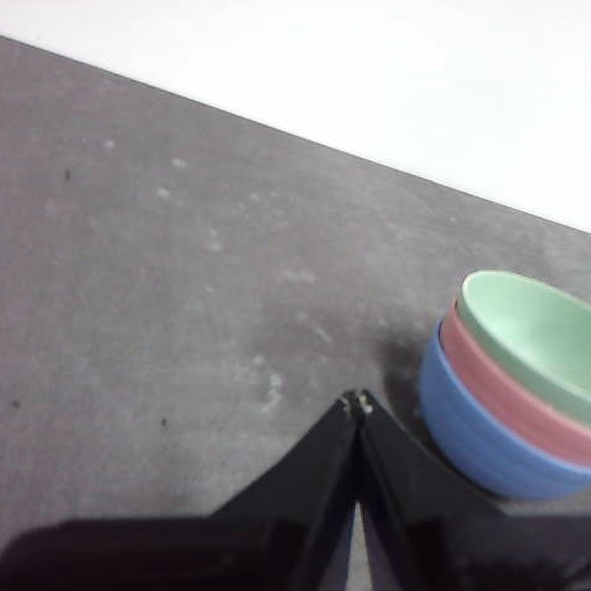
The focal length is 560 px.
Which of the blue bowl near [493, 456] or the green bowl near [575, 357] is nearest the gripper's fingertips? Tell me briefly.
The blue bowl.

